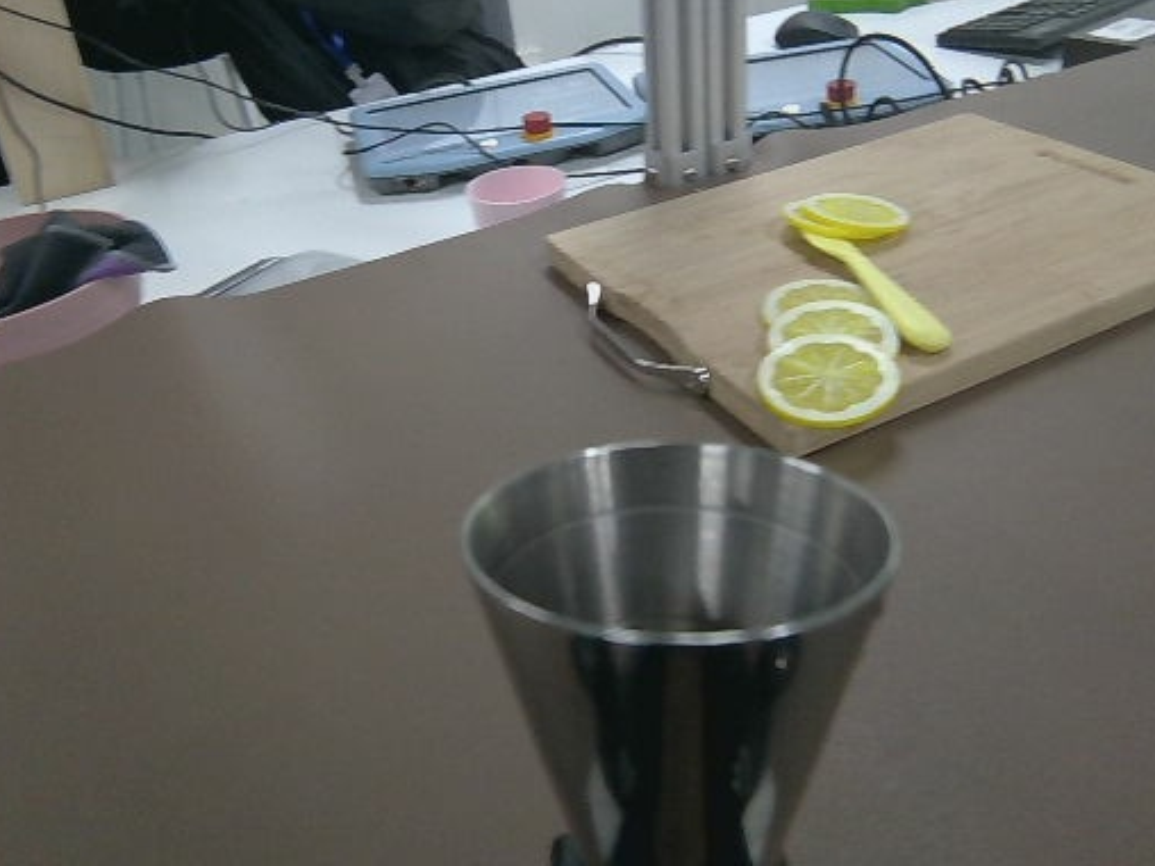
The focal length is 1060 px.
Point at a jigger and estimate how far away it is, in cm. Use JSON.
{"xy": [683, 594], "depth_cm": 14.5}
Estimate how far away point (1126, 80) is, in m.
0.819
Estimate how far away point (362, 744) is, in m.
0.334
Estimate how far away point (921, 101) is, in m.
1.036
